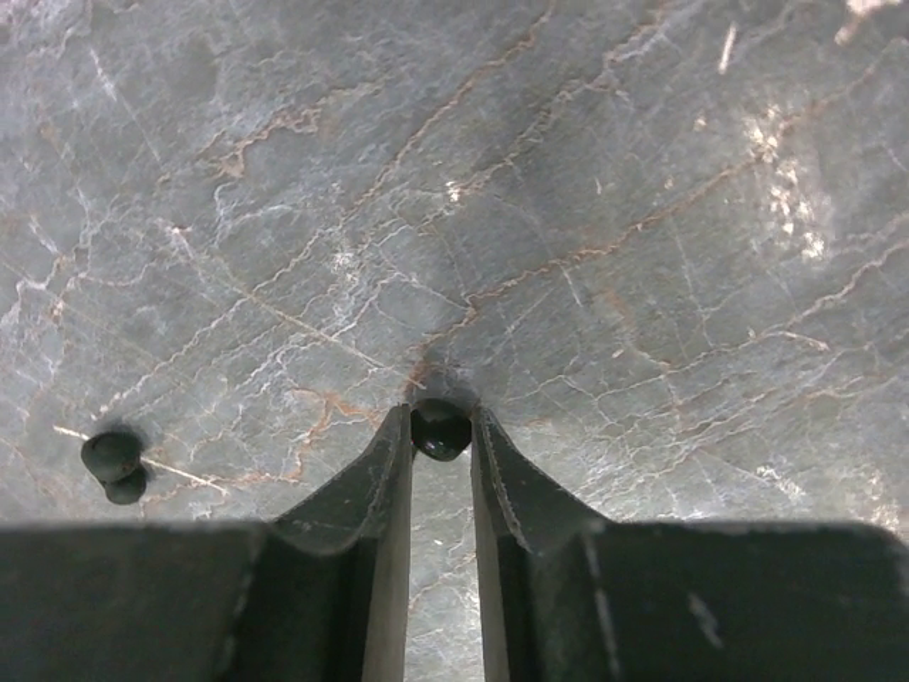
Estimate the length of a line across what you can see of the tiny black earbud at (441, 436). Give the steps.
Real span ≈ 1.7 cm
Edges: (441, 399), (441, 461)
Span in the image = 461 − 399 = 62 px
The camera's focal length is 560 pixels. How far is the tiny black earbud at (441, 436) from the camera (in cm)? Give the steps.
Depth = focal length × real span / span in the image = 560 × 1.7 / 62 = 15.4 cm
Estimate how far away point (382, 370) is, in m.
0.15
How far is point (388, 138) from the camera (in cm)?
12.6
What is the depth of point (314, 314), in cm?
15.1
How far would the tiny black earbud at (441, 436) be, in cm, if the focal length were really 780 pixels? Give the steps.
Depth = focal length × real span / span in the image = 780 × 1.7 / 62 = 21.4 cm
